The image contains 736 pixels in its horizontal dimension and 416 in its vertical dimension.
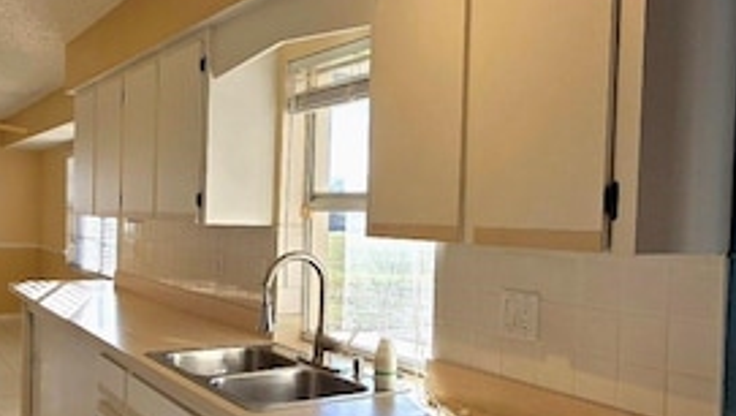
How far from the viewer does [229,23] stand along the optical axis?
2.77 metres

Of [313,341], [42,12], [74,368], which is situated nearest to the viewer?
[313,341]

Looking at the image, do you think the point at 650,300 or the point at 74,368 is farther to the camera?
the point at 74,368

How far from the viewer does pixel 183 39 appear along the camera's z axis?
3.06 meters

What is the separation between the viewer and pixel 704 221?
4.62ft

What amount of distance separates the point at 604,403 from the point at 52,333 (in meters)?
2.76

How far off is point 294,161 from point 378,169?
1.12 meters

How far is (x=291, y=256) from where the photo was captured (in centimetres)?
228

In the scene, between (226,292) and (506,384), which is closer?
(506,384)

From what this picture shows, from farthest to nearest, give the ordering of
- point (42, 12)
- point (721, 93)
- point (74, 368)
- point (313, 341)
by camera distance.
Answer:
point (42, 12) > point (74, 368) > point (313, 341) > point (721, 93)

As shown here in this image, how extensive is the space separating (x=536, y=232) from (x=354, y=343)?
1.21 meters

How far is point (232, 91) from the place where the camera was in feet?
9.28

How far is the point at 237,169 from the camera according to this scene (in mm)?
2814

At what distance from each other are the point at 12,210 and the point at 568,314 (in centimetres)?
830

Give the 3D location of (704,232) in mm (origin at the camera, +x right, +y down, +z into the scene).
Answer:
(610, 48, 1407)

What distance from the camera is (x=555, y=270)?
1.73 meters

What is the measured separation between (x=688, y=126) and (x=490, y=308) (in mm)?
694

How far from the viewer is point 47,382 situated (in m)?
3.53

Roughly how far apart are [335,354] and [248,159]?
35.1 inches

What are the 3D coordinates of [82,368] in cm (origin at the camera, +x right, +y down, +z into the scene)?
(-122, 68, 291)

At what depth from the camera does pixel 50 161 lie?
27.5 ft

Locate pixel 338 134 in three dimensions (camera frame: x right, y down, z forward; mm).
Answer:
(-130, -276, 2747)
